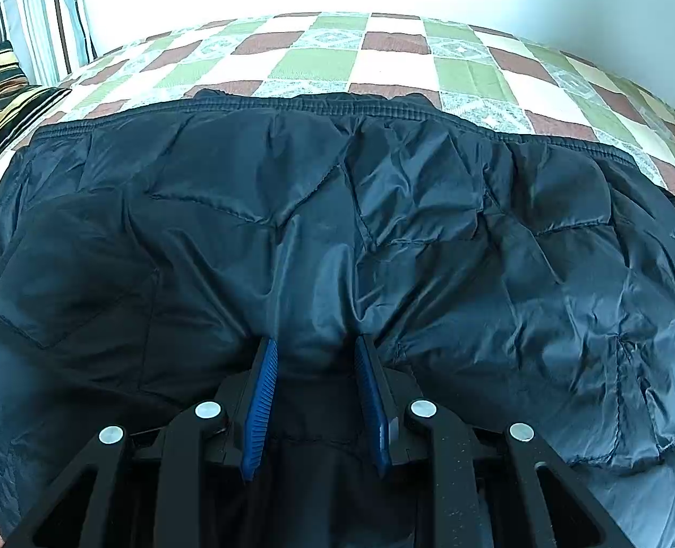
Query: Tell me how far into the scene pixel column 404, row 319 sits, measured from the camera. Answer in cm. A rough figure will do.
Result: 11
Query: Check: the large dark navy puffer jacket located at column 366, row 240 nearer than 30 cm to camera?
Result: Yes
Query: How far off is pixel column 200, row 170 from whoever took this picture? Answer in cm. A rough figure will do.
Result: 14
